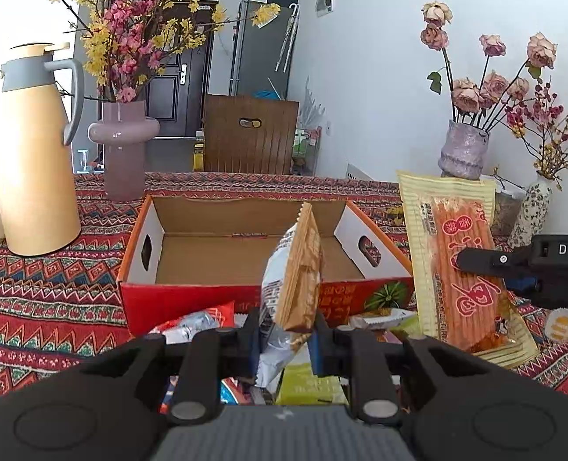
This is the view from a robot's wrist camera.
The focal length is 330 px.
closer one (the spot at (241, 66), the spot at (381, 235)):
spot at (381, 235)
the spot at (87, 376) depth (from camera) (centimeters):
6.3
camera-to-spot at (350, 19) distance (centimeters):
173.8
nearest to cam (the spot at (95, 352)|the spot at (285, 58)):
spot at (95, 352)
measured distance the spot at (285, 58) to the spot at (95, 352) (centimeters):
325.3
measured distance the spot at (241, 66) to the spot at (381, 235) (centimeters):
301.1
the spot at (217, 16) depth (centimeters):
53.1
